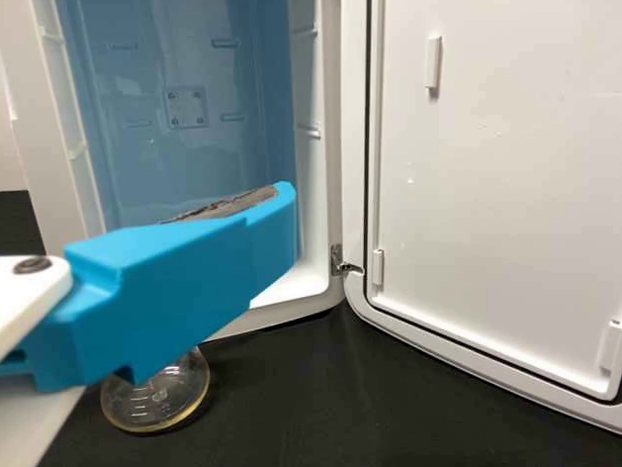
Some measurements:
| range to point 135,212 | 22.7 inches |
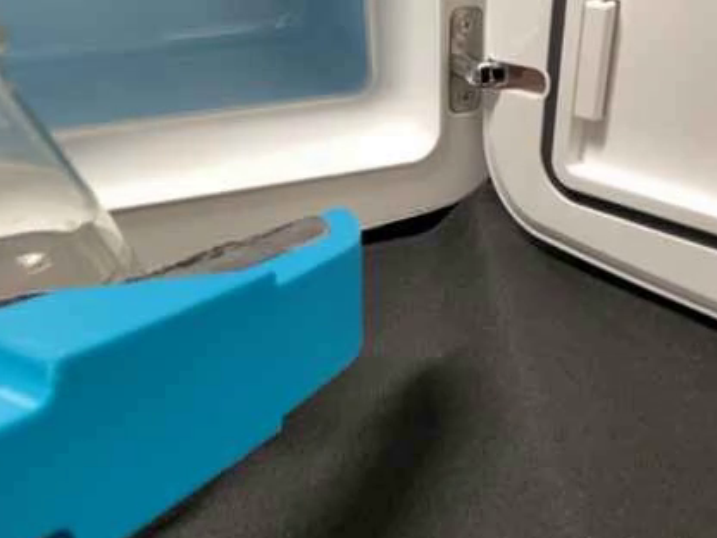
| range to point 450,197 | 11.7 inches |
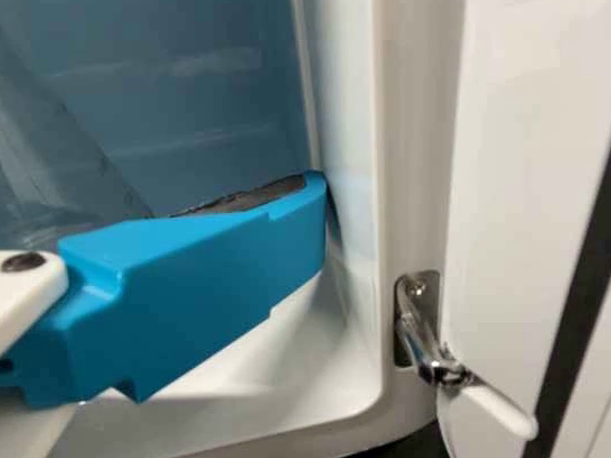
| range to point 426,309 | 4.8 inches |
